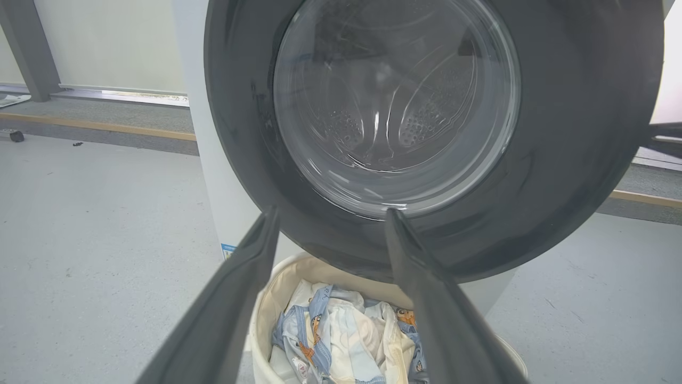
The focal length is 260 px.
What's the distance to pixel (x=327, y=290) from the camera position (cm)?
I'd say 46.2 cm.
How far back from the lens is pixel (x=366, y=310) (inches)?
Pixel (x=366, y=310) sits about 18.3 in away.
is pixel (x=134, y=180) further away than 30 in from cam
yes
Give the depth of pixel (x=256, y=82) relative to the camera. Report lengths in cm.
Its depth is about 36.8 cm.
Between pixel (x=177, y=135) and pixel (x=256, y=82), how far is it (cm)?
Straight line: 110.6 cm.
